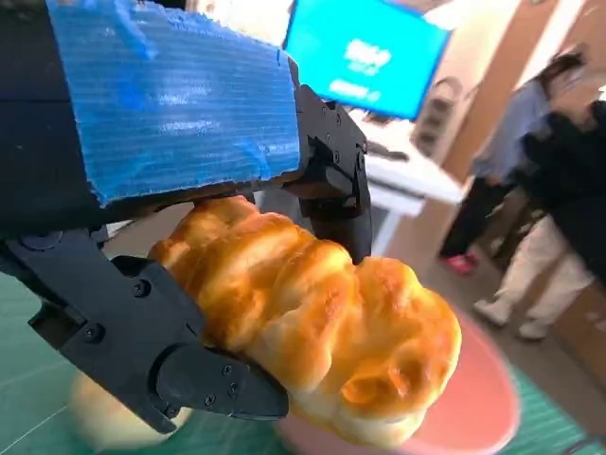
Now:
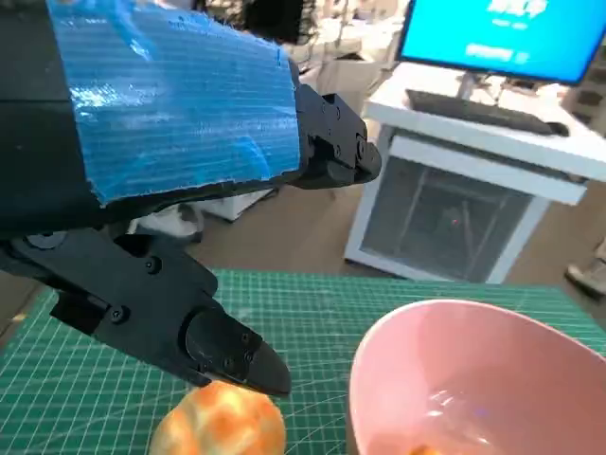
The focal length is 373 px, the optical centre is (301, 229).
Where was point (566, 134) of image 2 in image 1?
[408, 160]
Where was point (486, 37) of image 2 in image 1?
[346, 77]
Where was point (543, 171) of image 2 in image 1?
[394, 188]
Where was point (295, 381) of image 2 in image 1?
hidden
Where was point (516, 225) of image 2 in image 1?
[378, 235]
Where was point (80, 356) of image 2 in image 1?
out of view
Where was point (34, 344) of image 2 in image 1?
out of view
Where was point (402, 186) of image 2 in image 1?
[283, 202]
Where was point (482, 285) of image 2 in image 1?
hidden
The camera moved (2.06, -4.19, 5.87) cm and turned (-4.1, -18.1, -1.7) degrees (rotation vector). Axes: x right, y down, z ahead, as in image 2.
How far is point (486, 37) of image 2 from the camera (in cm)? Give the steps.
Same point in image 1: (346, 77)
Lens distortion: small
Corrected for the turn = (346, 77) rotated by (4.1, 18.1, 1.7) degrees = (485, 31)
Shift in y = 31 - 37 = -6 px, too small to triangulate
Estimated depth ≈ 89.7 cm
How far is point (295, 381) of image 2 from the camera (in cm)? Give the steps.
Same point in image 1: hidden, so can't triangulate
Estimated depth ≈ 29.5 cm
